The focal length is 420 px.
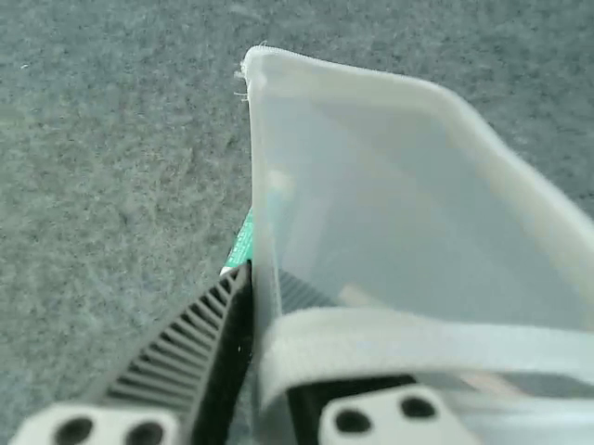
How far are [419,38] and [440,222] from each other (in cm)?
14.8

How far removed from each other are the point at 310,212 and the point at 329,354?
12.4 centimetres

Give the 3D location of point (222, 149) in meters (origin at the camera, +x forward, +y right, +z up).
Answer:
(0.254, -0.045, 0.046)

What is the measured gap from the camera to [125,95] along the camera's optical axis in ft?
0.876

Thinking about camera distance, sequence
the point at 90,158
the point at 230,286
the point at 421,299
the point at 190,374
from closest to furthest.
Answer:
the point at 190,374
the point at 230,286
the point at 421,299
the point at 90,158

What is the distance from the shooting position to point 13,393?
0.211 m

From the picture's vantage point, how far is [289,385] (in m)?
0.067

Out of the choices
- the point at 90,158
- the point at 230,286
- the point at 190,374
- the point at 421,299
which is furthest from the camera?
the point at 90,158

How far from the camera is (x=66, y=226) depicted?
241 mm

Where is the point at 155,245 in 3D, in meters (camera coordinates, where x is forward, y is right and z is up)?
(0.239, -0.081, -0.011)

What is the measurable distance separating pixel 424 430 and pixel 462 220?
157 millimetres

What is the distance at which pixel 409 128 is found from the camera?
213mm

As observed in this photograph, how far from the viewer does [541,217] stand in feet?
0.610

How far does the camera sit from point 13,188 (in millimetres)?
250

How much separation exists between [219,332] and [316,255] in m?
0.107

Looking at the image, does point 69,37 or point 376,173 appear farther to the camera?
point 69,37

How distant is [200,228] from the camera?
0.794ft

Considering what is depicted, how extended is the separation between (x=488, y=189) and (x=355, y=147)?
66 millimetres

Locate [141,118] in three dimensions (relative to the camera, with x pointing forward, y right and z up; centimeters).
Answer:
(26.1, -9.6, 6.7)

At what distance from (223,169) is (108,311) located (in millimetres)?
102

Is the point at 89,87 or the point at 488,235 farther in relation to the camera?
the point at 89,87

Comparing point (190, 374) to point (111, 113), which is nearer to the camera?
point (190, 374)

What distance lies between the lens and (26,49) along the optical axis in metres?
0.286
